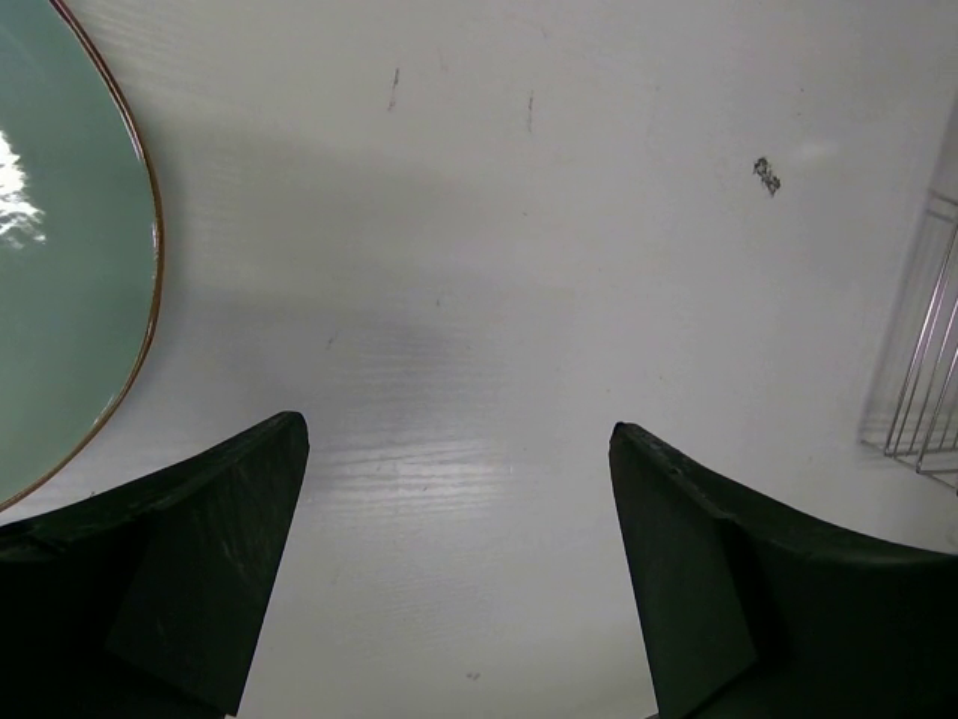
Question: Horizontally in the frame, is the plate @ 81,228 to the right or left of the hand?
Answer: Left.

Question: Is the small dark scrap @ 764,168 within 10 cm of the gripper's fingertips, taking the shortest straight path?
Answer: No.

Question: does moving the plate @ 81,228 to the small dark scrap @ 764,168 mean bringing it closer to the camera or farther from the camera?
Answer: Farther.

